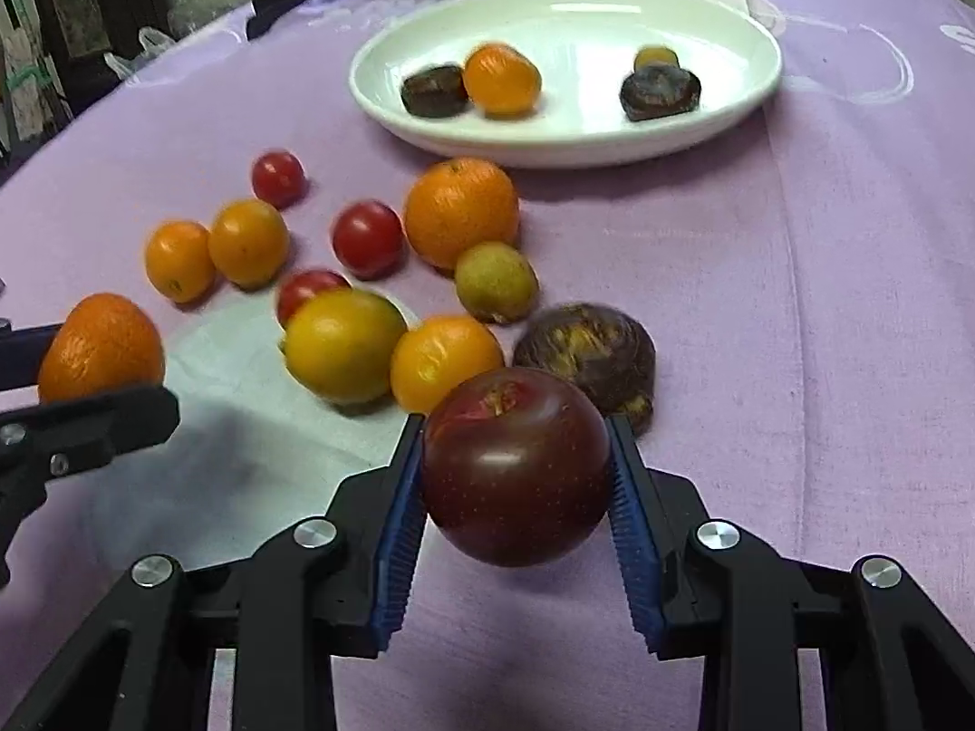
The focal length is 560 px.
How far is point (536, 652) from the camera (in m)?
0.121
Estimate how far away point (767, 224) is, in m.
0.222
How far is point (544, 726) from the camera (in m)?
0.106
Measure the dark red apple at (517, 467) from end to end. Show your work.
Actual size ≈ 3.4 cm
Edges: (421, 467), (609, 467)
Size in pixels = 609 − 421 = 188 px
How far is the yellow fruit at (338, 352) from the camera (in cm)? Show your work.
Actual size ≈ 3.7 cm
Edges: (325, 400), (357, 289)
Size in pixels = √((357 − 325)² + (400 − 289)²) = 116 px
Distance = focal length × actual size ÷ size in pixels = 560 × 3.7 ÷ 116 = 17.9 cm
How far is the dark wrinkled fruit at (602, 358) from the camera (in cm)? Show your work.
Actual size ≈ 4.2 cm
Edges: (532, 319), (653, 386)
Size in pixels = √((653 − 532)² + (386 − 319)²) = 138 px
Distance = focal length × actual size ÷ size in pixels = 560 × 4.2 ÷ 138 = 17.0 cm
